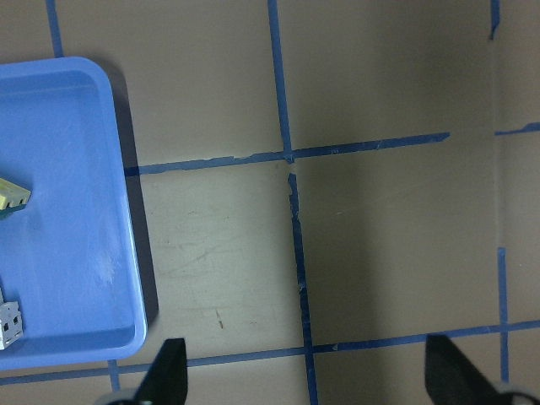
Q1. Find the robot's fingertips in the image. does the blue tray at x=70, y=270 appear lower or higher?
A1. higher

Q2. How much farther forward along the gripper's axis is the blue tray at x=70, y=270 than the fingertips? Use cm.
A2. around 29.2 centimetres

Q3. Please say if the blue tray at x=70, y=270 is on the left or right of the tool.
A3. left

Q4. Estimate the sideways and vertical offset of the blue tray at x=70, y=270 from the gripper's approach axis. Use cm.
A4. left by 25.1 centimetres and down by 5.4 centimetres

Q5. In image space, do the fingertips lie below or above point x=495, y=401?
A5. above

